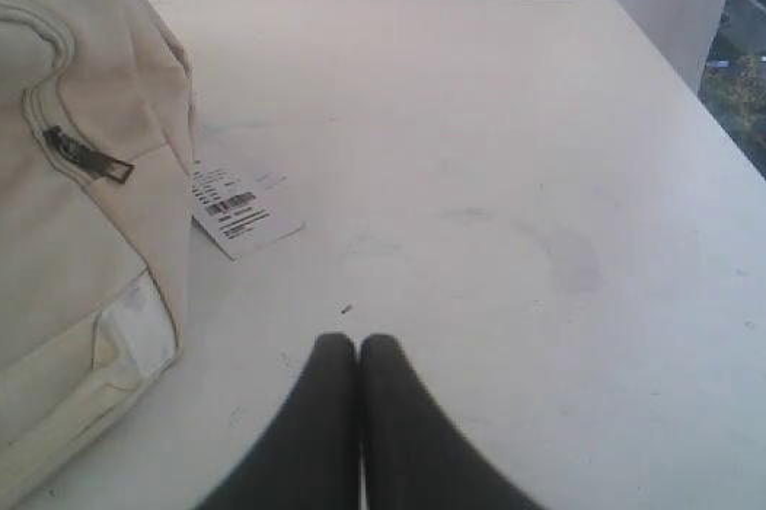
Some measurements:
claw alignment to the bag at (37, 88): Left by 118 millimeters, then up by 17 millimeters
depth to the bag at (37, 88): 279 millimeters
